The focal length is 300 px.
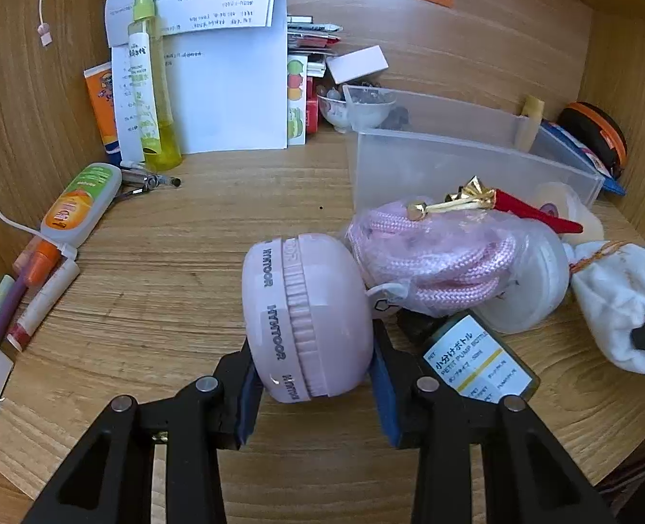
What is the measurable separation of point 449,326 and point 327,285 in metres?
0.06

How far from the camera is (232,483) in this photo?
0.10 metres

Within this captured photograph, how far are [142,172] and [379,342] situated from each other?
281 mm

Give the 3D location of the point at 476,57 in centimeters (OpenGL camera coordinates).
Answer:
(24.8, 32.2, -34.0)

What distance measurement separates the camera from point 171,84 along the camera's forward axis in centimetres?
25.4

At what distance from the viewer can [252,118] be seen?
29.5 centimetres

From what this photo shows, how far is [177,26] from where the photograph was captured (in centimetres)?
19.3

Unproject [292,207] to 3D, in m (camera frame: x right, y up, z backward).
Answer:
(-0.024, 0.044, -0.236)

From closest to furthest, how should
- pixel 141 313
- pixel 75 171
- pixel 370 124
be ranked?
1. pixel 141 313
2. pixel 75 171
3. pixel 370 124

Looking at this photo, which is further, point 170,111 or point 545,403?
point 170,111

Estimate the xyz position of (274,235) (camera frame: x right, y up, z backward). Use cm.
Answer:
(-3.5, 1.9, -21.0)

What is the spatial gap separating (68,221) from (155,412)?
21.4 centimetres

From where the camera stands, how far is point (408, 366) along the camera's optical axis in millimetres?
84

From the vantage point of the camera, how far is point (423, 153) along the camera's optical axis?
19.2 cm

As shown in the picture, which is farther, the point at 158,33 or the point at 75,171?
the point at 75,171

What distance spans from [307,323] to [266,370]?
0.02 m

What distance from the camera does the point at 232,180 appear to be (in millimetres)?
265

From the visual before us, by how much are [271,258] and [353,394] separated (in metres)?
0.08

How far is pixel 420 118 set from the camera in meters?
0.31

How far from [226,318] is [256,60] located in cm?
25.6

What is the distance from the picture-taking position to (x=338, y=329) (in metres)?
0.08

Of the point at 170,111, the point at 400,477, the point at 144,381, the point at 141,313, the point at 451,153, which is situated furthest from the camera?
the point at 170,111
